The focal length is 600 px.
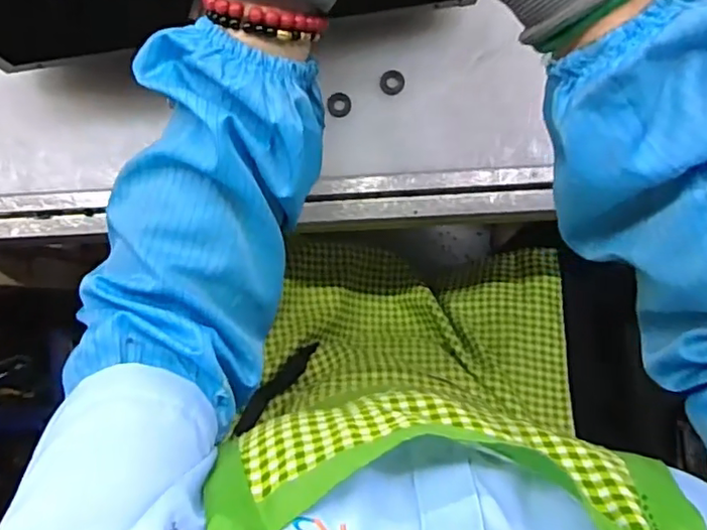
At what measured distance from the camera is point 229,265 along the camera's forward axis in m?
0.344

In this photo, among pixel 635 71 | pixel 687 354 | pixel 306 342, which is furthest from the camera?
pixel 306 342

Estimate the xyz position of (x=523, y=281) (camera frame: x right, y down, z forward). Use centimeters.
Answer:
(19.7, 1.8, 72.6)

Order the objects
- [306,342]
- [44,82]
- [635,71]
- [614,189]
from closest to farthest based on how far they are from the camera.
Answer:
1. [635,71]
2. [614,189]
3. [44,82]
4. [306,342]

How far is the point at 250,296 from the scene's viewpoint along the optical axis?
36.3 cm

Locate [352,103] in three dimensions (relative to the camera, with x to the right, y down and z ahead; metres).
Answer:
(-0.002, -0.149, 0.549)

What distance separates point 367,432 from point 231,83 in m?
0.187

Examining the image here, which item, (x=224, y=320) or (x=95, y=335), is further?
(x=224, y=320)

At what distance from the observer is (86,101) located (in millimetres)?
539

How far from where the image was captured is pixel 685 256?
297 millimetres

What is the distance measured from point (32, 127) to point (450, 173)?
0.390 metres

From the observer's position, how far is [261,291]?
36.6cm

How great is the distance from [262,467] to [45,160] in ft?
1.319

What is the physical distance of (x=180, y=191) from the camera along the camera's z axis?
32.9 centimetres

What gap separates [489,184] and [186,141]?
12.16 inches

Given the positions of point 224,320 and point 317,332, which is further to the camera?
point 317,332

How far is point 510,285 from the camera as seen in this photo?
0.731 metres

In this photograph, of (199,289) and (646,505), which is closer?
(646,505)

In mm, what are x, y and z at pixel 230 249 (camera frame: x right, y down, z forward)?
(-71, -9, 341)

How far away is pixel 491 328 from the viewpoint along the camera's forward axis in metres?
0.708

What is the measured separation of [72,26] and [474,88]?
366 mm

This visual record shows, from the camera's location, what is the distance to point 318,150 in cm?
35.7
